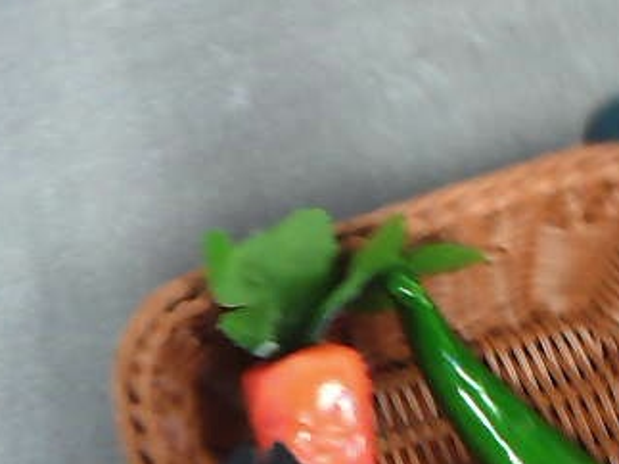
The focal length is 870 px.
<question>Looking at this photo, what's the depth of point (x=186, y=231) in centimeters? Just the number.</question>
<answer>36.1</answer>
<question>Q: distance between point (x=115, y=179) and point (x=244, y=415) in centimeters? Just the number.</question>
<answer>13.0</answer>
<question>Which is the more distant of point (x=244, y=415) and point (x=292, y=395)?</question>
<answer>point (x=244, y=415)</answer>
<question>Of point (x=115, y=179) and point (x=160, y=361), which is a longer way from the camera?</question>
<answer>point (x=115, y=179)</answer>
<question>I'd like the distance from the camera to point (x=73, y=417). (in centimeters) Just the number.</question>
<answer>33.0</answer>
